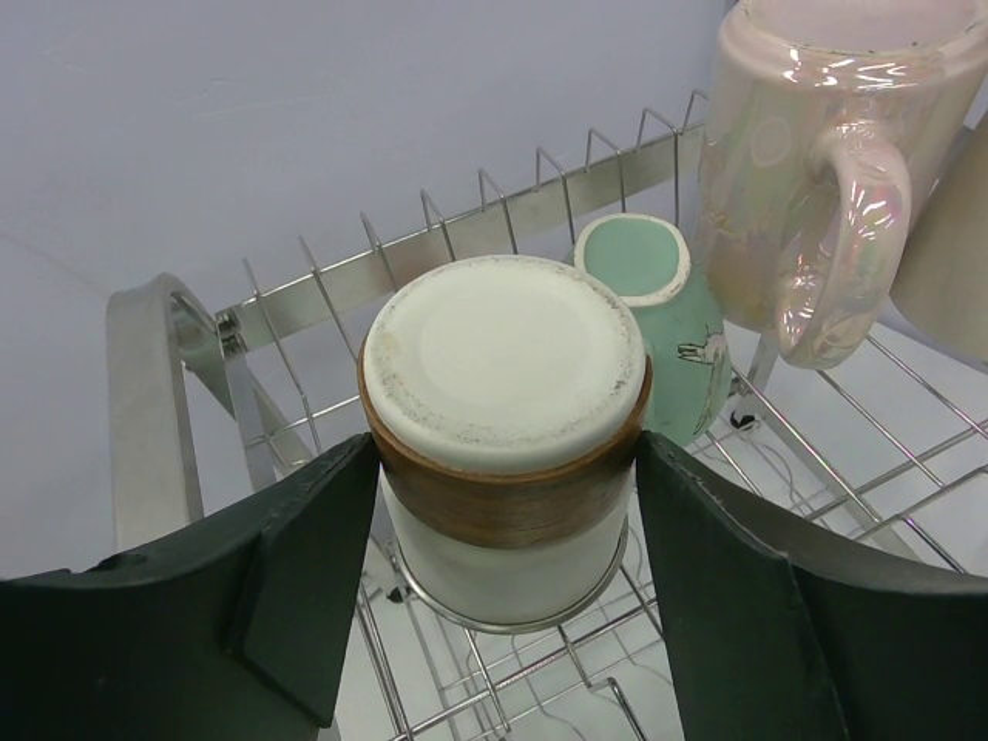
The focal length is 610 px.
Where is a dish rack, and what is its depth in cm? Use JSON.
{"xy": [145, 402], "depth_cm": 18.1}
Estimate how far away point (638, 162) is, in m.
0.314
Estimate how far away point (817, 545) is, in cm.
8.0
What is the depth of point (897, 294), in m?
0.257
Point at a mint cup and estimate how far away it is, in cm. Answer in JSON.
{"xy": [666, 334], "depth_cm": 20.6}
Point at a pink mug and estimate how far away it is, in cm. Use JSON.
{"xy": [805, 170], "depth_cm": 19.7}
